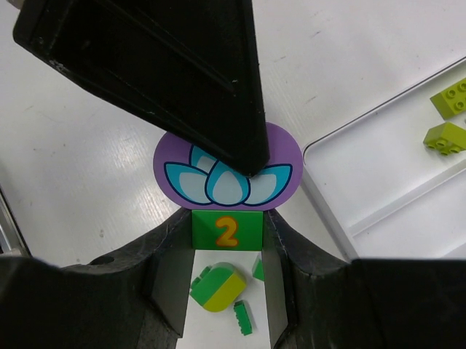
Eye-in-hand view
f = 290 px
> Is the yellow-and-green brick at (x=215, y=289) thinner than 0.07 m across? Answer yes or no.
yes
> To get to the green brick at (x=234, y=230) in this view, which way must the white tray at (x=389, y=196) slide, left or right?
left
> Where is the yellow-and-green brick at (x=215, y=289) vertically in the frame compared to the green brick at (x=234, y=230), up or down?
down
